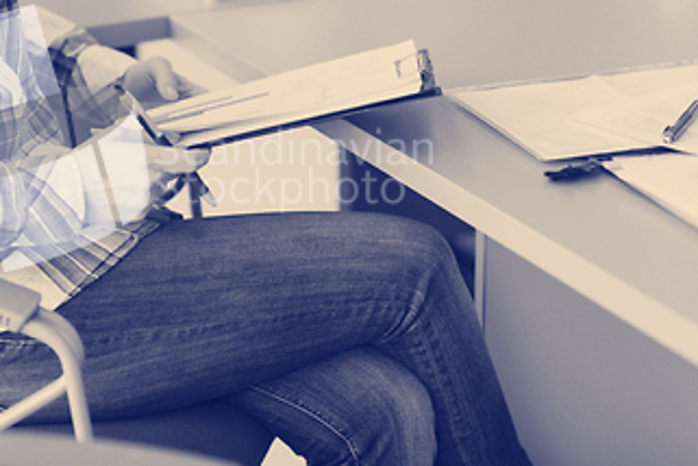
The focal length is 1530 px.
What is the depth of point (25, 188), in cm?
134.2
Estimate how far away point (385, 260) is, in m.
1.408
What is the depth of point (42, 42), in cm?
162.3
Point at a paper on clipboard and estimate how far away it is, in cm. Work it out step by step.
Pixel: (298, 94)
Edges: (159, 127), (429, 64)
Apparent size = sqrt((429 - 159)^2 + (127 - 64)^2) = 277 px
Physical size ≈ 24.9 cm
Distance from the camera = focal length * physical size / apparent size = 1530 * 24.9 / 277 = 137.5 cm
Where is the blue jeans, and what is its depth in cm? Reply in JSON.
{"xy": [259, 351], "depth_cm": 135.7}
